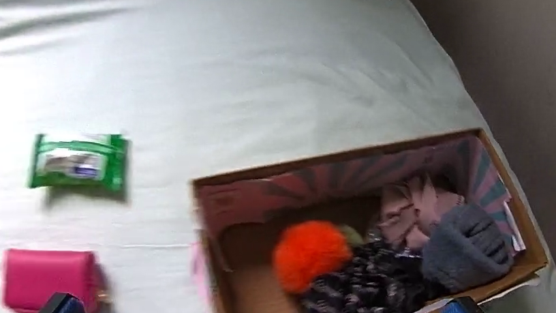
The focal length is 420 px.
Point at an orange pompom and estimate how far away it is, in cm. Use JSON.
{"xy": [310, 254], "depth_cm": 36.3}
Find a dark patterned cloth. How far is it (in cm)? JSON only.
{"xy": [360, 297], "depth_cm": 34.4}
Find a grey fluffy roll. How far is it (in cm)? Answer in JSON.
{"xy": [465, 243], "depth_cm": 34.3}
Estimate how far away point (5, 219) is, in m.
0.406
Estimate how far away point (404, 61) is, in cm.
56.5
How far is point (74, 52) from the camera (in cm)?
52.1
